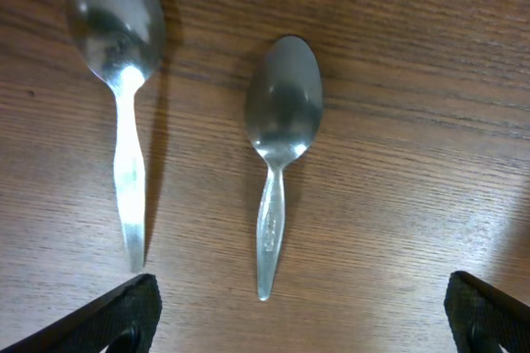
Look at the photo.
The side-to-side move that centers the gripper on the spoon near (283, 101) is 0.7 cm to the left.
In the pointing direction, the distance still to close between the jaws and the spoon near (283, 101) is 4.4 cm.
Seen from the wrist camera, the spoon near (283, 101) sits off the gripper axis vertically, at 4.6 cm up.
